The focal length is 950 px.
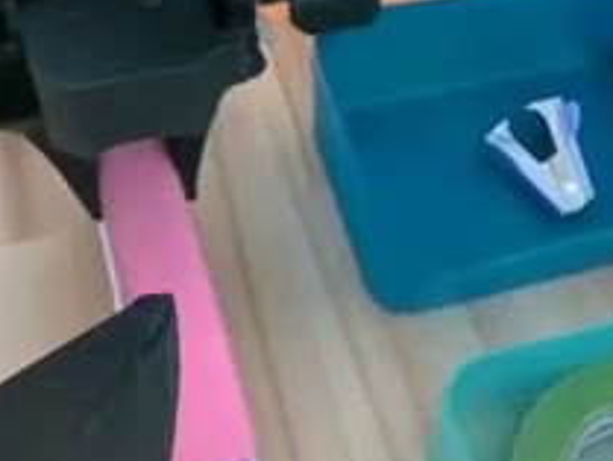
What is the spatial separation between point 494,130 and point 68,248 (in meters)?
0.205

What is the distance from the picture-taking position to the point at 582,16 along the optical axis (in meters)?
0.456

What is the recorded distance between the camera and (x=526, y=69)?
476 millimetres

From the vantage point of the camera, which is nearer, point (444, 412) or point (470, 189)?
point (444, 412)

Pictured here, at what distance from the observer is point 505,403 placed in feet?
1.277

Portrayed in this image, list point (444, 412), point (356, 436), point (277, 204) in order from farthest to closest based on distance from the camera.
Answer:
1. point (277, 204)
2. point (356, 436)
3. point (444, 412)

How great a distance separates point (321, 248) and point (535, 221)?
0.342ft

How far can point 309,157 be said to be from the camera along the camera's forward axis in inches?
17.88

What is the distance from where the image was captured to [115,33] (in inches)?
9.95

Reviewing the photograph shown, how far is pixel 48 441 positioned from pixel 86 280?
0.350 meters

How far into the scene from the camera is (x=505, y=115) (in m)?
0.473

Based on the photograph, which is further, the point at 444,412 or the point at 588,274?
the point at 588,274

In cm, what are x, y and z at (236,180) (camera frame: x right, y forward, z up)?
(-3.2, 44.4, 2.4)

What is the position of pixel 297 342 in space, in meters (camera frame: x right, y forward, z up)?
(-0.003, 0.413, -0.047)

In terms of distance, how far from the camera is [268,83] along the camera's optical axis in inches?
18.49

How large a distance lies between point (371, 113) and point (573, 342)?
0.157 meters

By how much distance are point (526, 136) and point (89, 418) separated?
0.412 meters

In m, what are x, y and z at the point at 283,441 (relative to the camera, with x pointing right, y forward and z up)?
(-0.009, 0.394, -0.085)

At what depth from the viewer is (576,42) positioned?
1.548 feet

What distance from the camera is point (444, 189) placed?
0.453 meters

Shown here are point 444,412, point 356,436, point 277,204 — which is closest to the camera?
point 444,412

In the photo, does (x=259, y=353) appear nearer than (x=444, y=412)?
No

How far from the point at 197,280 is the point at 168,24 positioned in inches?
4.74
